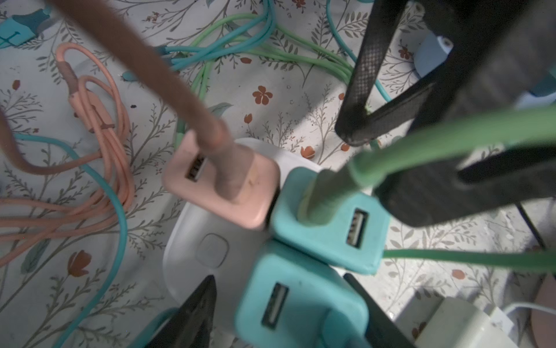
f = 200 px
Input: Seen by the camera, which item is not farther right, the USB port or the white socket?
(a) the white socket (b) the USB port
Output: a
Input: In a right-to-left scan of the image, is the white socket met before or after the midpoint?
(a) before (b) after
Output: b
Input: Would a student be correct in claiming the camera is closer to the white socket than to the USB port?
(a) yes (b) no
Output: b
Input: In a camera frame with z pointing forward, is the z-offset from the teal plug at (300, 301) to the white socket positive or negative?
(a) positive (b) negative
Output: a
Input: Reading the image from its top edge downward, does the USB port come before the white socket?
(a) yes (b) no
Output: b
